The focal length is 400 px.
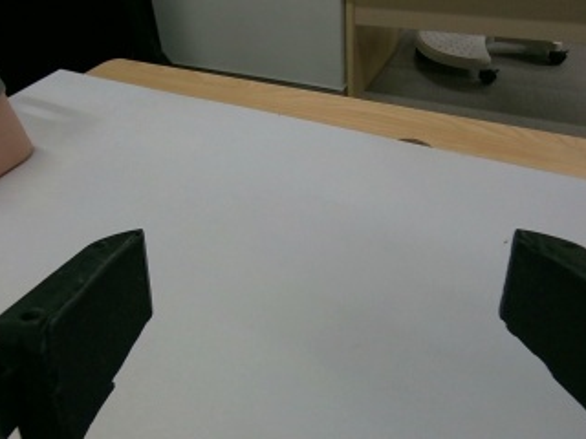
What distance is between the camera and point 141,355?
0.848ft

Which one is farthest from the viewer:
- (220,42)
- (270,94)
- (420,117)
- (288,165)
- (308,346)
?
(220,42)

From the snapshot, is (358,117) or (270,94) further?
(270,94)

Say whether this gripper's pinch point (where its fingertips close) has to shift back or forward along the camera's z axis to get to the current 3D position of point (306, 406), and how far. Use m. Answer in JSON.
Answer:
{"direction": "forward", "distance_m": 0.114}

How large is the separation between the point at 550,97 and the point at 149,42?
4.977 ft

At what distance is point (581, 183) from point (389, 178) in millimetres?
155

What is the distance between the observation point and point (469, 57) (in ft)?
5.233

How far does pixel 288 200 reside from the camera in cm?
35.1

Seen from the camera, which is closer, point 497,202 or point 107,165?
point 497,202

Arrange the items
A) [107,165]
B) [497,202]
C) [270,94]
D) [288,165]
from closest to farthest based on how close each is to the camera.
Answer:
[497,202]
[288,165]
[107,165]
[270,94]

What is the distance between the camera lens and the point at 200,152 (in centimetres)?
41.6

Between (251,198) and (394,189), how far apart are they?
0.412ft

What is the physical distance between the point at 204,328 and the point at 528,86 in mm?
1753

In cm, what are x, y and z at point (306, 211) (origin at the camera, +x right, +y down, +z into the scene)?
(1.2, -0.7, 33.9)

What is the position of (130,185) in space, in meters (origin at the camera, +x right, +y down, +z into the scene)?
(-0.159, -0.033, 0.388)

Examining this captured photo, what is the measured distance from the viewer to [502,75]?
166.1 centimetres

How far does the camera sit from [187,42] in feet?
5.704

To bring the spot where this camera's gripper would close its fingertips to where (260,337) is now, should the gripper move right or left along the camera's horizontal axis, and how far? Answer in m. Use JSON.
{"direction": "left", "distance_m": 0.029}

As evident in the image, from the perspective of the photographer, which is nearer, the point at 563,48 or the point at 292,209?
the point at 292,209

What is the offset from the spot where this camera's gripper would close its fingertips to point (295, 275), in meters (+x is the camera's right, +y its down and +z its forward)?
(-0.006, 0.035, 0.180)

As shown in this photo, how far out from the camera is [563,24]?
1140 mm

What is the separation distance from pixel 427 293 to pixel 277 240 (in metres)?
0.119

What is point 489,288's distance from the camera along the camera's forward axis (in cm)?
26.9

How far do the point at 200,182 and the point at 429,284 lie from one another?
226 millimetres

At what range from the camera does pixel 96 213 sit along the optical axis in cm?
36.5

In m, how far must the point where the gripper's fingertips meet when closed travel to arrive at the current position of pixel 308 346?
0.158

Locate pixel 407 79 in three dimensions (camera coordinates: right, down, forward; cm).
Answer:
(49.5, -60.6, 172.2)
